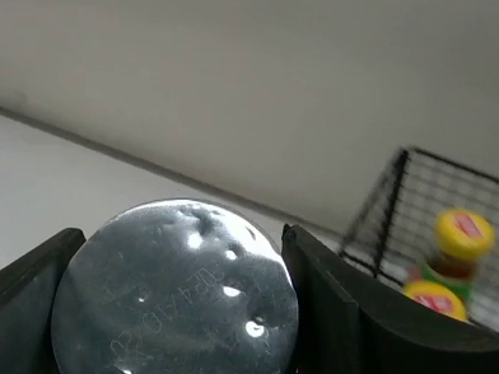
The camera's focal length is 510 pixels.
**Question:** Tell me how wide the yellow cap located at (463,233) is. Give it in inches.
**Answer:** 1.3

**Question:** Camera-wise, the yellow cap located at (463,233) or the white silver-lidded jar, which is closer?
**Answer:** white silver-lidded jar

